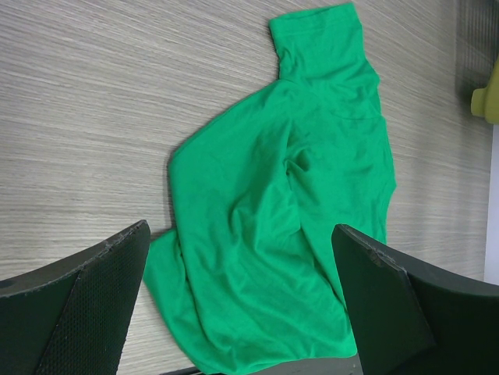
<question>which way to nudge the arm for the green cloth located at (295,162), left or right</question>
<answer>right</answer>
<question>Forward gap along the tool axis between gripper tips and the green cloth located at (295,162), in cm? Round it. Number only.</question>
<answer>18</answer>
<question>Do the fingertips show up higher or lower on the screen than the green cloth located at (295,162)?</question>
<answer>lower</answer>
